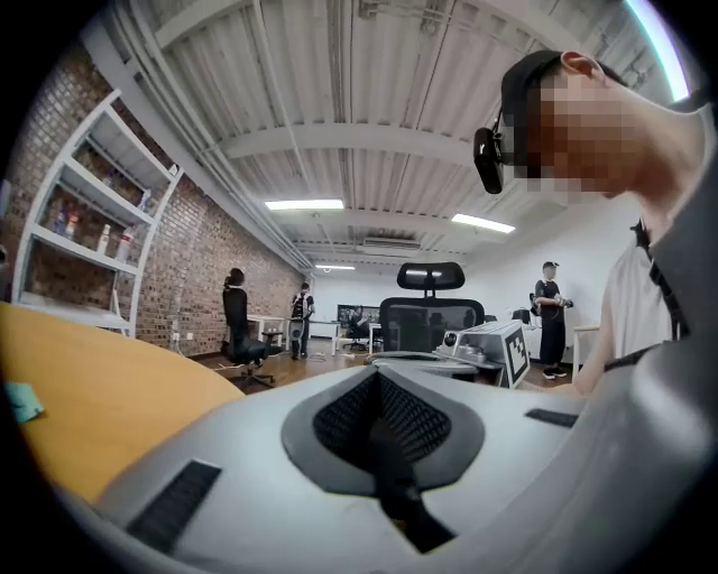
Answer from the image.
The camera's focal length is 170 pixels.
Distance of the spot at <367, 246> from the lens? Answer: 403.6 cm
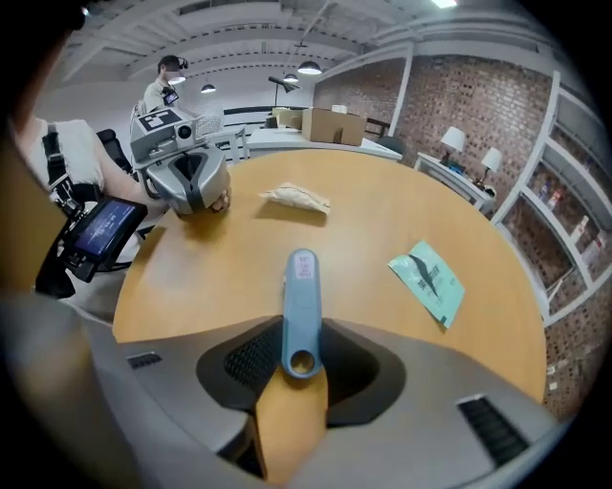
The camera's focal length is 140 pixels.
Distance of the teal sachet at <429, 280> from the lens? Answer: 13.3 cm
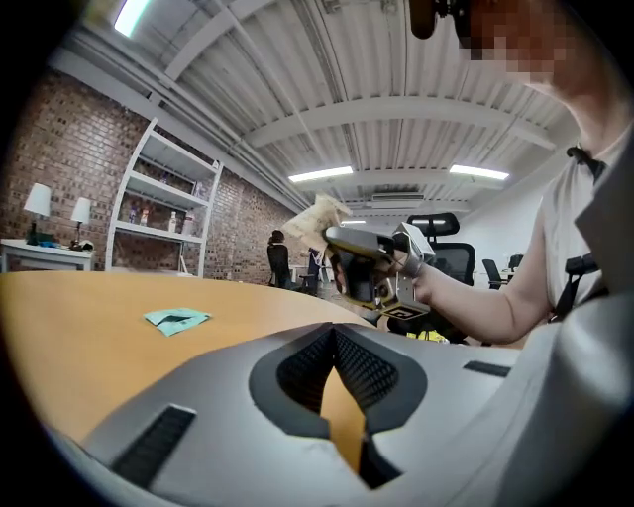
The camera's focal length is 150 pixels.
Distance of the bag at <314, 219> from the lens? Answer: 19.0 cm
